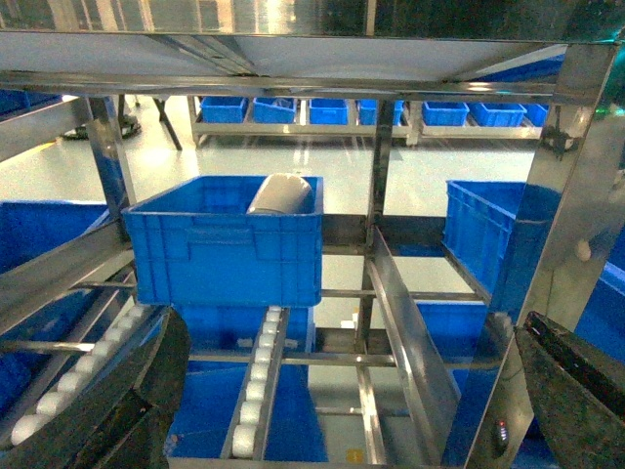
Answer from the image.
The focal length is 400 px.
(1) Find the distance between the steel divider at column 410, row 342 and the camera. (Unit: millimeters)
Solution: around 603 millimeters
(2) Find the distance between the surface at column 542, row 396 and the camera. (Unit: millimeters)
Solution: around 89 millimeters
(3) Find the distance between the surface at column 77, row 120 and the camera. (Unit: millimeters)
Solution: around 887 millimeters
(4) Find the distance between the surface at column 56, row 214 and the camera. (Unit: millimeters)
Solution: around 1140 millimeters
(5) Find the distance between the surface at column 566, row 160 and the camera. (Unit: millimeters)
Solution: around 197 millimeters
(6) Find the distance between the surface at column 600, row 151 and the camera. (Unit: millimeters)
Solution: around 190 millimeters
